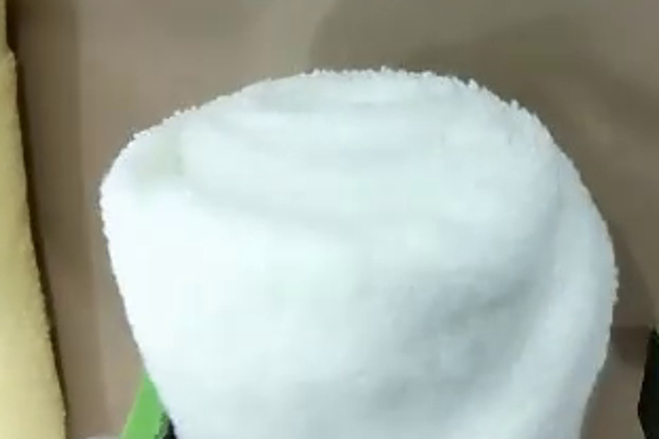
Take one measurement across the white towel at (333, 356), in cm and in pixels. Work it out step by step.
Physical size ≈ 6.9 cm
Edge pixels: (160, 390), (616, 303)
Size in the image = √((616 − 160)² + (390 − 303)²) = 464 px
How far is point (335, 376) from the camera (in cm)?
9.4
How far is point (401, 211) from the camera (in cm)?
9.8
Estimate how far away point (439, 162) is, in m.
0.103
